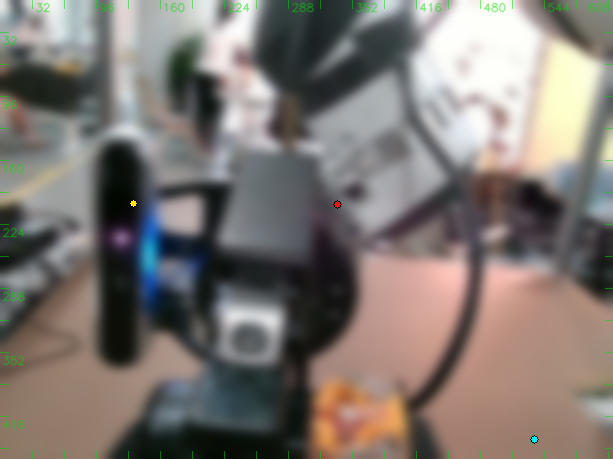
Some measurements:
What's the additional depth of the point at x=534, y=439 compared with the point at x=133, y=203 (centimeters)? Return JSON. {"value_cm": 56.1}
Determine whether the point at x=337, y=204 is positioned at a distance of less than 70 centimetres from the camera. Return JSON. {"value": true}
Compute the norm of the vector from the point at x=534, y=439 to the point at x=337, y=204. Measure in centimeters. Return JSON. {"value_cm": 66.2}
